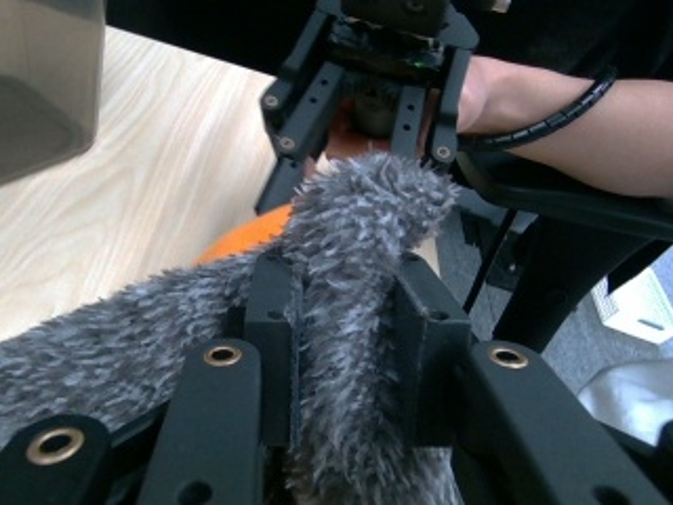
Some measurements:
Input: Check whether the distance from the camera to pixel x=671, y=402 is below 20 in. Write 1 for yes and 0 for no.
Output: 1
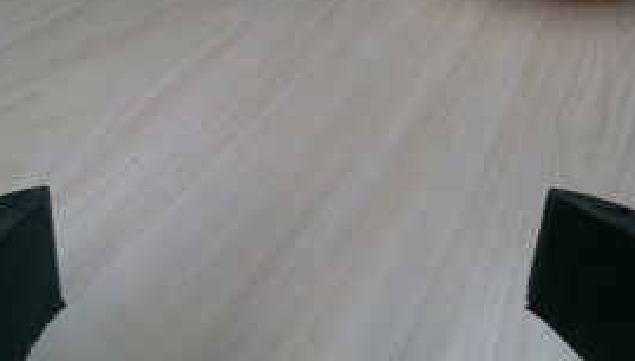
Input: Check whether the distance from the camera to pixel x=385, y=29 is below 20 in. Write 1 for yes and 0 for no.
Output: 1
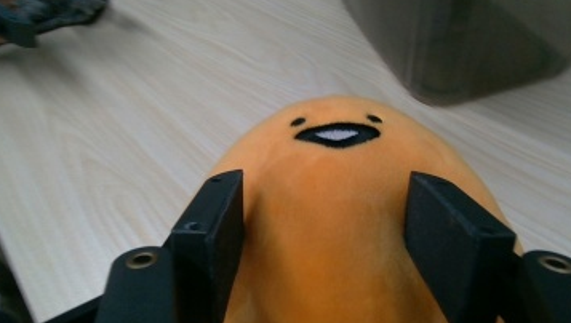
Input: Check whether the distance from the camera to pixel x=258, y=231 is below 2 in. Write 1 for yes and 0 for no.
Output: 0
